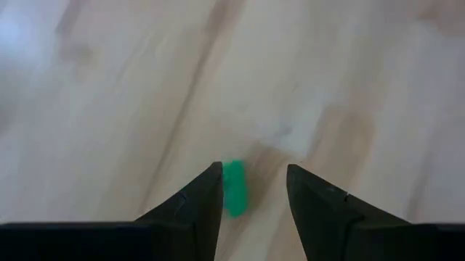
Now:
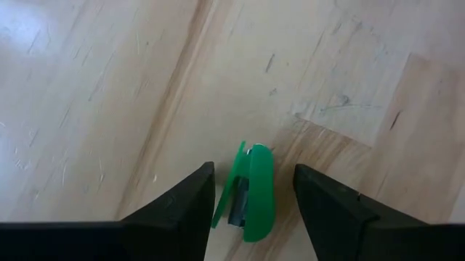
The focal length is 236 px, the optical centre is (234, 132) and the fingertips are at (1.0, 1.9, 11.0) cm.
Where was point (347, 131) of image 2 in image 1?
[289, 150]
